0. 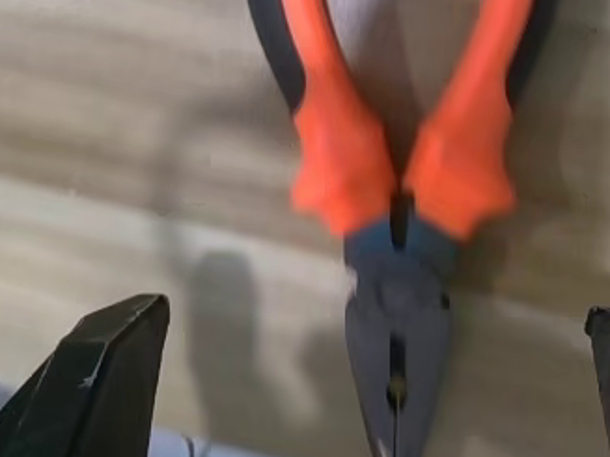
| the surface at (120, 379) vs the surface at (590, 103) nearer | the surface at (120, 379) |
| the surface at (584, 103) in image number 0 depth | 148 millimetres |
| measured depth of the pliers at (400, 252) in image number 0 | 146 millimetres |
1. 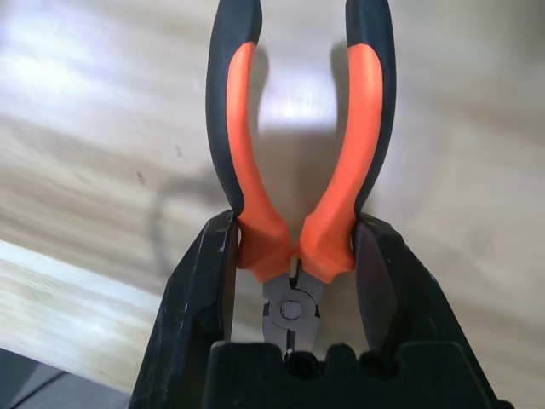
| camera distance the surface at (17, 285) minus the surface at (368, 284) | 57 millimetres |
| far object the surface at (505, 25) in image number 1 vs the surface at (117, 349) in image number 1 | the surface at (117, 349) in image number 1 |
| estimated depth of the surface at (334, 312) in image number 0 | 165 millimetres |
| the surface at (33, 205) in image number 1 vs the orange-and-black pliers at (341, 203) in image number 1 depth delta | 48 millimetres |
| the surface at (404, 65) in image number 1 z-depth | 133 millimetres |
